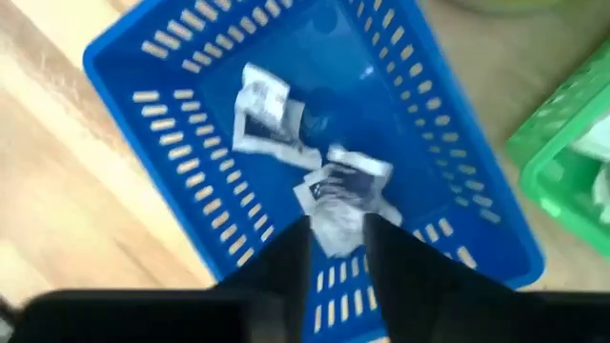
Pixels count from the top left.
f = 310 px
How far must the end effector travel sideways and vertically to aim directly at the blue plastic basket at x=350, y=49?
Right: 10 mm and up: 59 mm.

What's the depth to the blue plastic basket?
Approximately 148 mm.

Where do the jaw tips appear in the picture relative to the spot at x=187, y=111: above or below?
Below.

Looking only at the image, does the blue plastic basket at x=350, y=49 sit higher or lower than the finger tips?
Higher.

